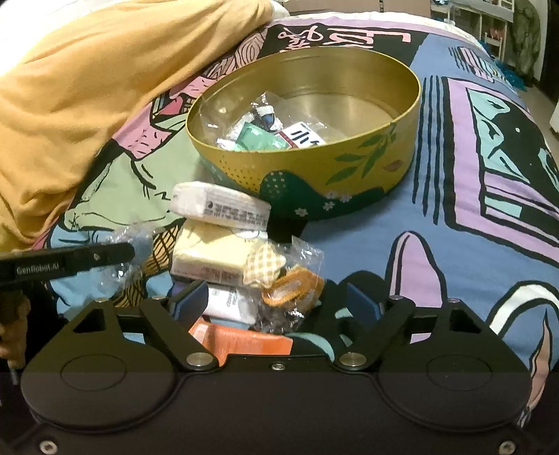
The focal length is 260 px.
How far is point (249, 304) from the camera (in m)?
0.19
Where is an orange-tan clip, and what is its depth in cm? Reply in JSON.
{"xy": [289, 290], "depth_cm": 16.9}
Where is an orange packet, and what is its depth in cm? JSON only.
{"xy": [244, 341], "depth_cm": 16.6}
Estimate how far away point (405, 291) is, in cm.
17.5
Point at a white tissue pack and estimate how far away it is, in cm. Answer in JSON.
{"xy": [219, 207], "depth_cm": 19.2}
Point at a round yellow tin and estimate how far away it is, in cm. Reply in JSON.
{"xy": [349, 174], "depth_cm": 20.6}
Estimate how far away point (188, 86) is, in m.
0.51
